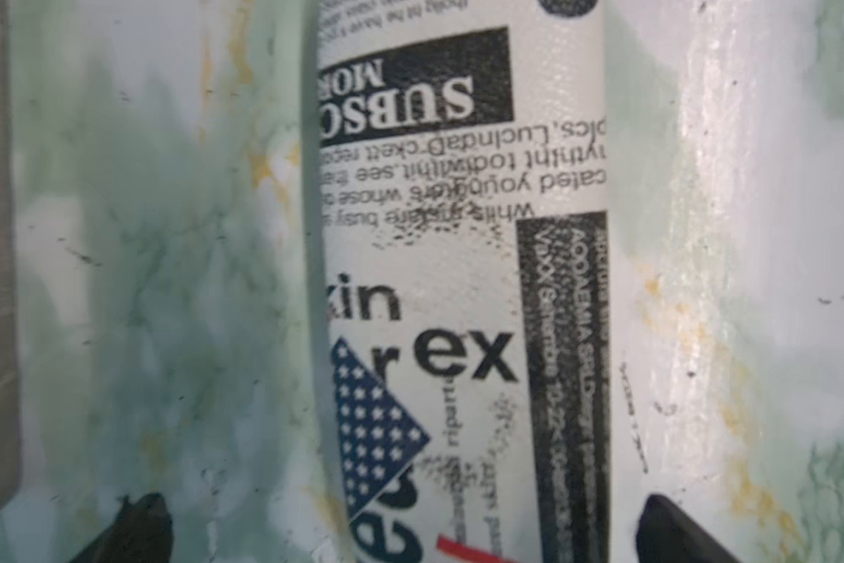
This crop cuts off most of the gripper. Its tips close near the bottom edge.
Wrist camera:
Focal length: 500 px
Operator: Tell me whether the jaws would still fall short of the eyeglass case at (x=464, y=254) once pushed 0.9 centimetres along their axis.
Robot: Yep.
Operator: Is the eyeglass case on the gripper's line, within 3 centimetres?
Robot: Nope.
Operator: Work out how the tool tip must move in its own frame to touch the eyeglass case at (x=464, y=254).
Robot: Right 1.3 centimetres, up 4.4 centimetres and forward 2.1 centimetres.
